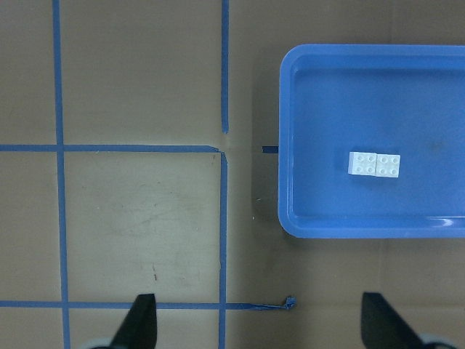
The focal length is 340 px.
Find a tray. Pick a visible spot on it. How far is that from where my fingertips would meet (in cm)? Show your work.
Where the fingertips would meet: pixel (260, 296), depth ≈ 16.0 cm
Tray: pixel (368, 98), depth ≈ 48.9 cm
Ahead = object depth - fingertip depth = 48.9 - 16.0 = 32.9 cm
Right of the fingertips ≈ 18.3 cm
Down from the fingertips ≈ -17.0 cm
Total distance = √(ahead² + right² + down²) = √(32.9² + 18.3² + (-17.0)²) = 41.3 cm
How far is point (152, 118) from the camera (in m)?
0.49
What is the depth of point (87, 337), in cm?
52.2
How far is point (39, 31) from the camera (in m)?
0.48
